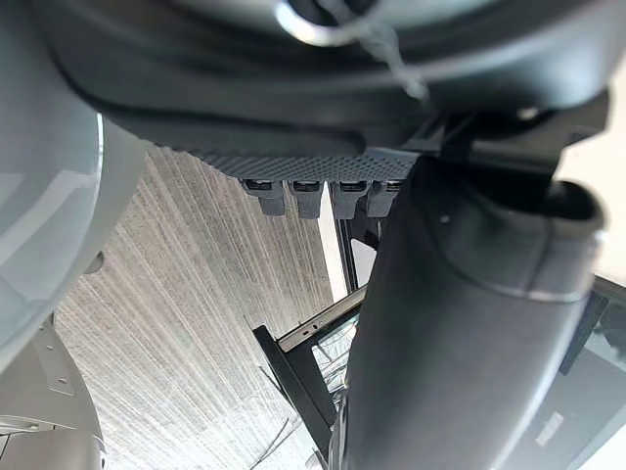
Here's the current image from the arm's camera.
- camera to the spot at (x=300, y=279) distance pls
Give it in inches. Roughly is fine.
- It's 39 in away.
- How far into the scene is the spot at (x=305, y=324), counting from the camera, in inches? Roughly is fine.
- Its depth is about 18 in.
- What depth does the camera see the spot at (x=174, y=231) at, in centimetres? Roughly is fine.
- About 71 cm.
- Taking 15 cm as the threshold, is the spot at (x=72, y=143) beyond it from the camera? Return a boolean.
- false
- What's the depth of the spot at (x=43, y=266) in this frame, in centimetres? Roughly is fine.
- 11 cm from the camera.
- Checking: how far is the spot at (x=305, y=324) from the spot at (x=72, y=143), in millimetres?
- Close to 388 mm.
